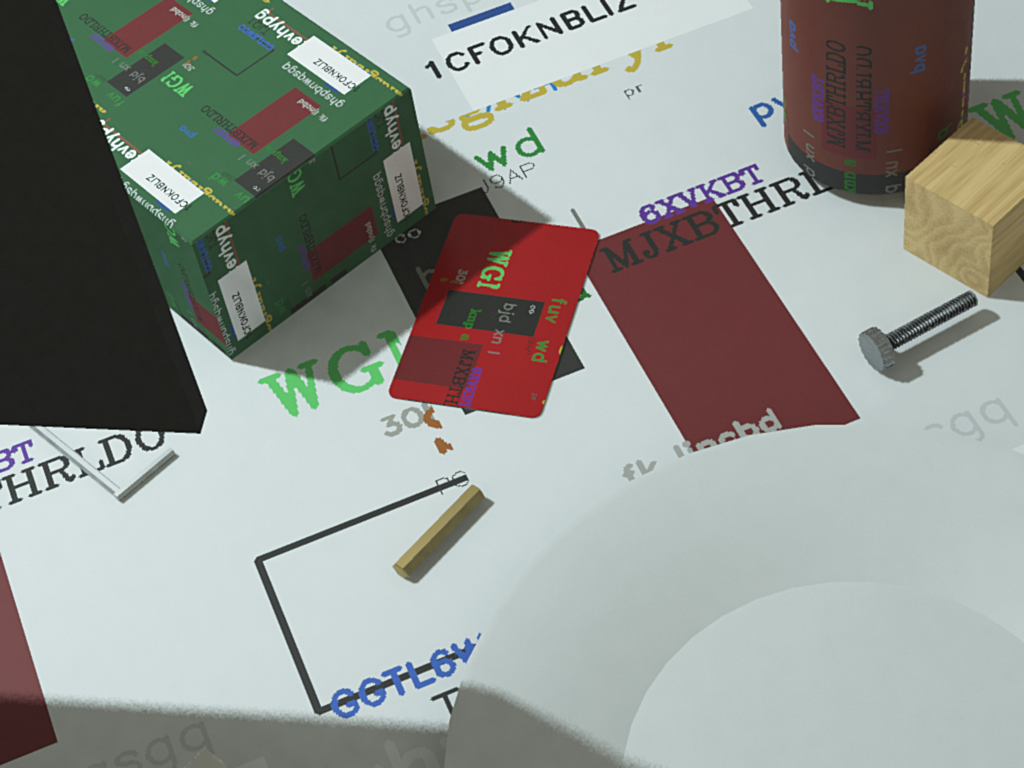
- For this image, is the camera closer to the block seen at 969,207 or not, when compared with point 89,173? (Y/N)
- N
- Measure how far the hex key seen at 97,473 and point 366,493 are from each other. Use cm. Reply in plain English.
- Best guess: 9.2 cm.
- How far away does the bolt seen at 885,345 sit from the point where this was shot in cm? Reply in plain English.
- The depth is 70.4 cm.
